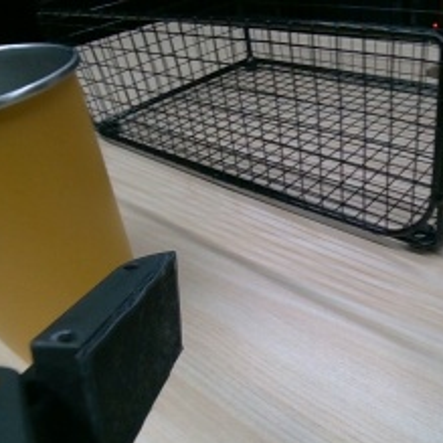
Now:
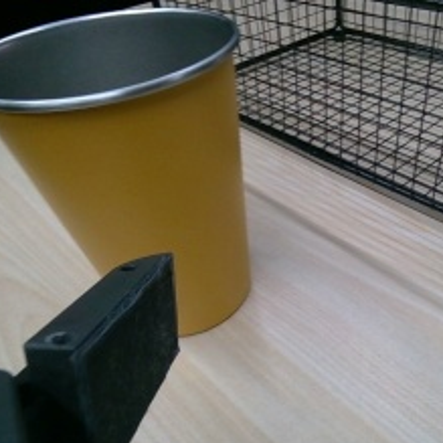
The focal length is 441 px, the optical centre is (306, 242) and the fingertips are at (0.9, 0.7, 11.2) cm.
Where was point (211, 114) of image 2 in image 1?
[61, 134]
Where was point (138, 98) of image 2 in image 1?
out of view
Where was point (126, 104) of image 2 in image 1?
out of view
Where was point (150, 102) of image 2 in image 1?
out of view
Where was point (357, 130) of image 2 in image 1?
[259, 151]
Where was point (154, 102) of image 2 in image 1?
out of view
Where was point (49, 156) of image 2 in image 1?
out of view
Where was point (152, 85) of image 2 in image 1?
out of view
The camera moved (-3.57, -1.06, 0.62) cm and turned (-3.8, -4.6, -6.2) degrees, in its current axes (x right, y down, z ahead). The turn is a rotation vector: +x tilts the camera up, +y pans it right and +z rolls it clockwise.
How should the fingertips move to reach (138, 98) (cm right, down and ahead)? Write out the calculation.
In image 1: out of view, so can't triangulate
Depth ≈ 11.3 cm
Right of the camera = (x − centre x) × depth ÷ focal length = (138 − 306) × 11.3 ÷ 441 = -4.3 cm
Down from the camera = (y − centre y) × depth ÷ focal length = (98 − 242) × 11.3 ÷ 441 = -3.7 cm
Offset = (right, down, depth) − fingertips = (-4.3, -3.7, 11.3) − (0.9, 0.7, 11.2) = (-5.2, -4.4, 0.1) cm
Between the fingers? no
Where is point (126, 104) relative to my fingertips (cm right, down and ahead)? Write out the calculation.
In image 1: out of view, so can't triangulate
Depth ≈ 11.3 cm
Right of the camera = (x − centre x) × depth ÷ focal length = (126 − 306) × 11.3 ÷ 441 = -4.6 cm
Down from the camera = (y − centre y) × depth ÷ focal length = (104 − 242) × 11.3 ÷ 441 = -3.5 cm
Offset = (right, down, depth) − fingertips = (-4.6, -3.5, 11.3) − (0.9, 0.7, 11.2) = (-5.5, -4.2, 0.1) cm
Between the fingers? no
